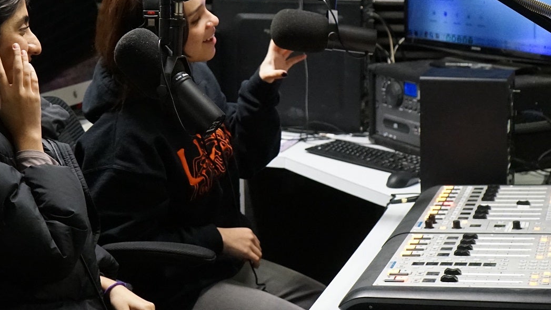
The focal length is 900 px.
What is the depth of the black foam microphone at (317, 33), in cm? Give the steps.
Opposite edges: (271, 25), (376, 43)
Real size across the line of sight: about 21.0 cm
Size in pixels = sqrt((376 - 271)^2 + (43 - 25)^2) = 107 px
Depth = focal length * real size / size in pixels = 900 * 21.0 / 107 = 176.6 cm
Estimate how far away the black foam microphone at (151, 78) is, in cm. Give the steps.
Opposite edges: (123, 35), (210, 133)
Real size across the line of sight: about 20.8 cm
Size in pixels = sqrt((210 - 123)^2 + (133 - 35)^2) = 131 px
Depth = focal length * real size / size in pixels = 900 * 20.8 / 131 = 142.9 cm
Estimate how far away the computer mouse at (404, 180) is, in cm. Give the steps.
Opposite edges: (386, 180), (419, 179)
Real size across the line of sight: about 9.2 cm
Size in pixels = sqrt((419 - 386)^2 + (180 - 179)^2) = 33 px
Depth = focal length * real size / size in pixels = 900 * 9.2 / 33 = 250.9 cm
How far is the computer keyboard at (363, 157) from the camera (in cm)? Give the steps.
Opposite edges: (310, 146), (420, 169)
Real size across the line of sight: about 35.4 cm
Size in pixels = sqrt((420 - 310)^2 + (169 - 146)^2) = 112 px
Depth = focal length * real size / size in pixels = 900 * 35.4 / 112 = 284.5 cm
